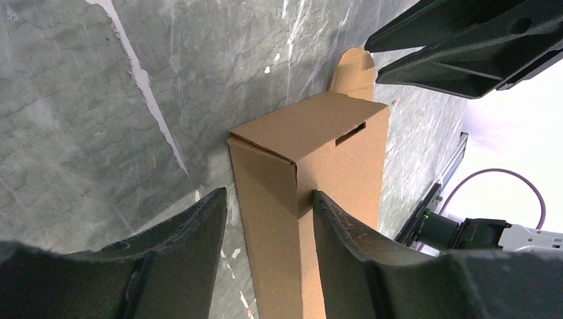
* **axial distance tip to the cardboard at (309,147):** 13 mm
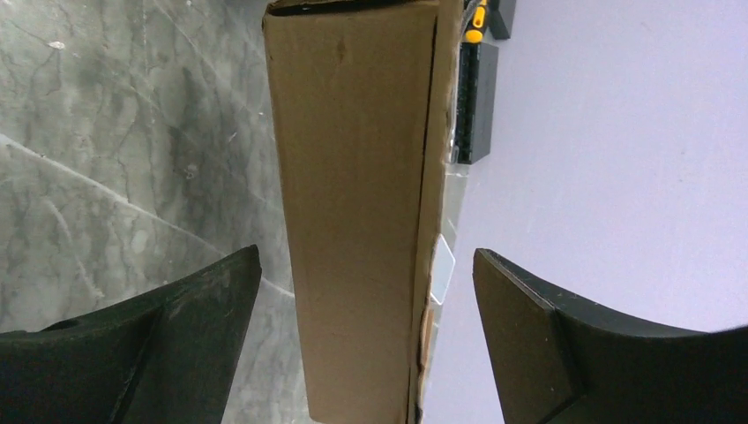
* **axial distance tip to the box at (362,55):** 12 mm
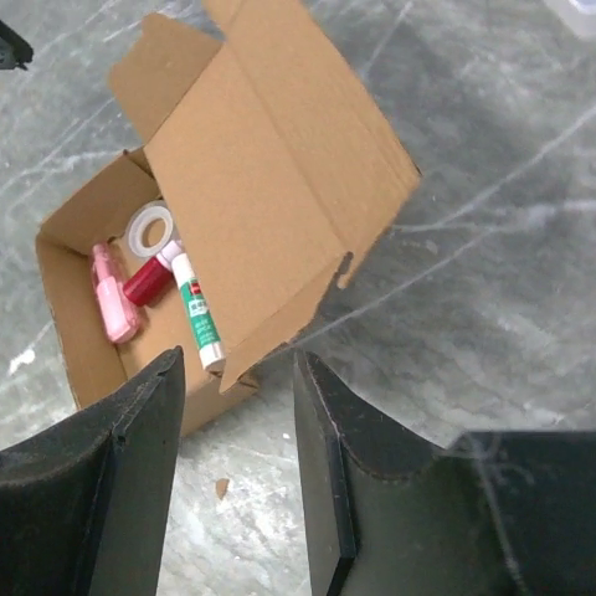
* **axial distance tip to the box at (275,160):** 151 mm
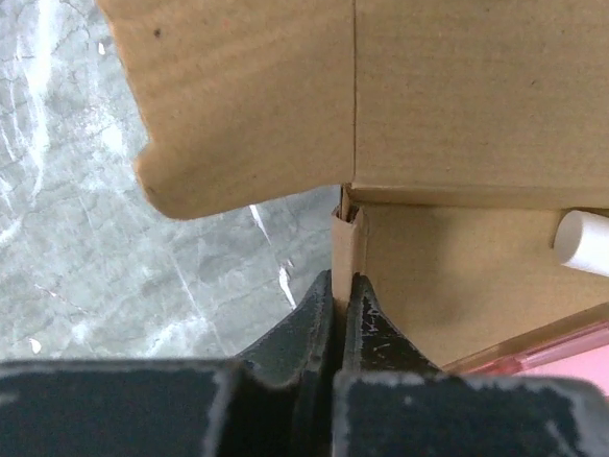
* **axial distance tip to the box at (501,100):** 6 mm
